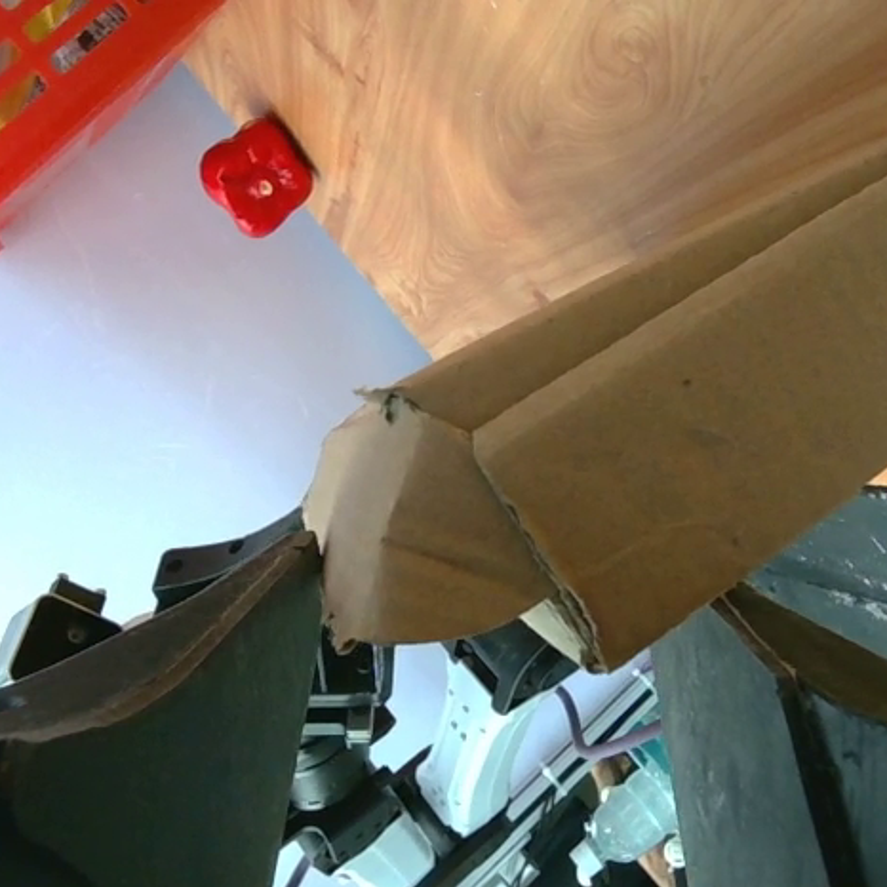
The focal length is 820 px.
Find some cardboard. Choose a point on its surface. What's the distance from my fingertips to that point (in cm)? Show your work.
Where the fingertips would meet: at (452, 551), depth ≈ 14.9 cm
Cardboard: at (596, 465), depth ≈ 9.9 cm
Ahead = object depth − fingertip depth = 9.9 − 14.9 = -5.0 cm
Right of the fingertips ≈ 2.0 cm
Down from the fingertips ≈ -1.6 cm
Straight-line distance = √(ahead² + right² + down²) = √((-5.0)² + 2.0² + (-1.6)²) = 5.6 cm
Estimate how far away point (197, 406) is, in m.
0.76
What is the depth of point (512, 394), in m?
0.11
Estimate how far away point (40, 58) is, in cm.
35.8
